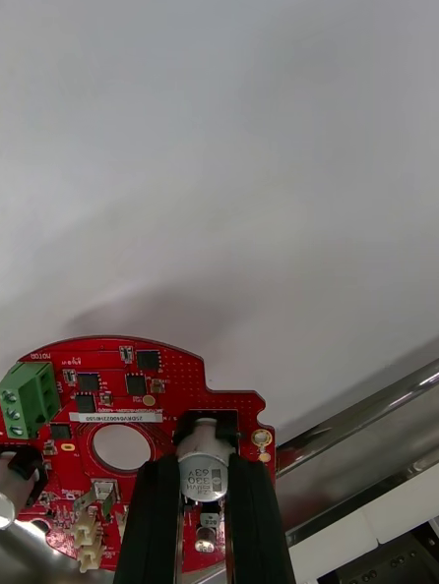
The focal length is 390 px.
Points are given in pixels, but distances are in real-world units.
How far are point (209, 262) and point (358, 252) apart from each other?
0.187 ft

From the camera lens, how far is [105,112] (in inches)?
4.22

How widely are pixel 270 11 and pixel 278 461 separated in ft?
0.558

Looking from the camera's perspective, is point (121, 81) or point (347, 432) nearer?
point (121, 81)

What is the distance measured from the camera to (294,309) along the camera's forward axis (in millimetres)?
149

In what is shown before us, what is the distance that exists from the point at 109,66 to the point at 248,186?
5.3 cm

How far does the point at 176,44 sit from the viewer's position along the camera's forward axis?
105 mm

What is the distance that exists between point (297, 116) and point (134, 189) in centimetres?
5.5

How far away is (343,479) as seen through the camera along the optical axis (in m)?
0.163

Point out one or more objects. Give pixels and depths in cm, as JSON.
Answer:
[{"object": "round red circuit board", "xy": [127, 390], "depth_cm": 11.8}]

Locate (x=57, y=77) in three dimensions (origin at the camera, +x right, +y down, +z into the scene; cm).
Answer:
(-4.3, -5.8, 10.1)

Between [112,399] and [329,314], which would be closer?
[112,399]

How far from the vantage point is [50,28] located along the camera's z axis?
9.6cm

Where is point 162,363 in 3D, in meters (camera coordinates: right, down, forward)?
(-0.017, 0.021, 0.115)

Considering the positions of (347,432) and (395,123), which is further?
(347,432)

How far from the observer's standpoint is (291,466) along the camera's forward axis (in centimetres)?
17.3

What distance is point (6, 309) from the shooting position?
122 mm

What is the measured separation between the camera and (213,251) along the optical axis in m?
0.131
